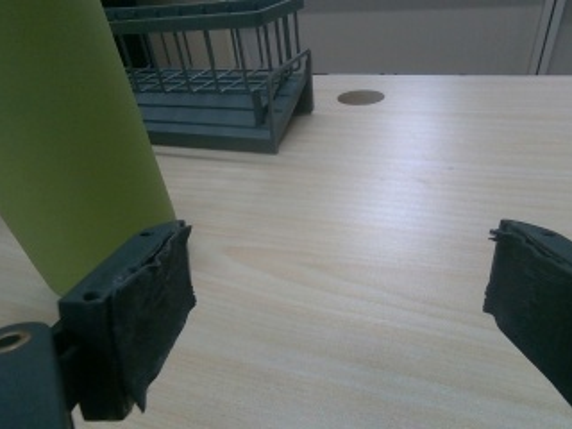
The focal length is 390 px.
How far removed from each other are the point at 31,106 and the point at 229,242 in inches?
4.62

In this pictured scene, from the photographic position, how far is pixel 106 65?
155mm

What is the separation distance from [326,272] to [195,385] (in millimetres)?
80

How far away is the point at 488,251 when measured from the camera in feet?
0.645

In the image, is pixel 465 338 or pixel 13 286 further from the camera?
pixel 13 286

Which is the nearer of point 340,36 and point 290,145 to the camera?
point 290,145

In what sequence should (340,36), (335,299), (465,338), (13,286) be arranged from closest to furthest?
(465,338) → (335,299) → (13,286) → (340,36)

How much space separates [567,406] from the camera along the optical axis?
5.12 inches

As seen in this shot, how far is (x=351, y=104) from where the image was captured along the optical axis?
396mm

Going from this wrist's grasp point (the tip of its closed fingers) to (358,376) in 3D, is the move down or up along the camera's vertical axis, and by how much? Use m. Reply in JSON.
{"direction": "down", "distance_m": 0.056}

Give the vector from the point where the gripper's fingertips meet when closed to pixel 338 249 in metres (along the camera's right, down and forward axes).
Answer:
(0.015, 0.013, 0.100)

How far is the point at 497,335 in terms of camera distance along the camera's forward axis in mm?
156

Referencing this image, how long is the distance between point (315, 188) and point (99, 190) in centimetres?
14.0

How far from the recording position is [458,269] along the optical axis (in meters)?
0.189

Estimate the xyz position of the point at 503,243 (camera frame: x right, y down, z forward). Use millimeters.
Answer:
(51, 7, 88)

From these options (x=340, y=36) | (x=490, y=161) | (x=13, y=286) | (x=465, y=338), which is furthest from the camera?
(x=340, y=36)

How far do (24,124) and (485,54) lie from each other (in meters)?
1.594

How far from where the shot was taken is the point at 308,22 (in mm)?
1552

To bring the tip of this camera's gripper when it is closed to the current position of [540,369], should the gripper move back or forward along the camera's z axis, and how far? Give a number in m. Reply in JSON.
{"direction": "back", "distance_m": 0.033}

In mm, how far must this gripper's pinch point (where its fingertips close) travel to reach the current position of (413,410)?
74

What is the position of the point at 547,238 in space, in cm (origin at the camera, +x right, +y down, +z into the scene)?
(5.6, 0.5, 8.1)

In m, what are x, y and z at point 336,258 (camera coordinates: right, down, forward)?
(0.027, 0.023, 0.205)

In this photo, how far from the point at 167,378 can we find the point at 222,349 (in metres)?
0.024

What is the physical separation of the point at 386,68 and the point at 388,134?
136.6 centimetres

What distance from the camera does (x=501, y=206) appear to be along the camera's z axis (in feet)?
0.742

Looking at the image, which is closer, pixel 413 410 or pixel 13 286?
pixel 413 410

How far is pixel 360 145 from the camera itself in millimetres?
314
